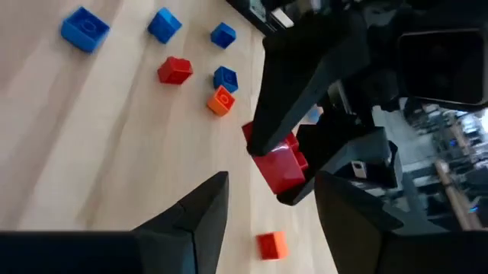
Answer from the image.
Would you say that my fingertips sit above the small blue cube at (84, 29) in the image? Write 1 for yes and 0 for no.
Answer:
0.
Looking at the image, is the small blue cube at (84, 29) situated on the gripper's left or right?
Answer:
My answer: left.
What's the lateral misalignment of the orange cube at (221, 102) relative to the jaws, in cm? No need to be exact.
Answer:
Just about 5 cm to the left.
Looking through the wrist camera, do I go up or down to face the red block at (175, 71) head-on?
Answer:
Go up.
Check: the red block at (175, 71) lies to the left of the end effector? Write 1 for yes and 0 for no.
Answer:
1
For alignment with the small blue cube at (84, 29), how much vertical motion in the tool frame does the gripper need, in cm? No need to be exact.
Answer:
That's 7 cm up, gripper frame.
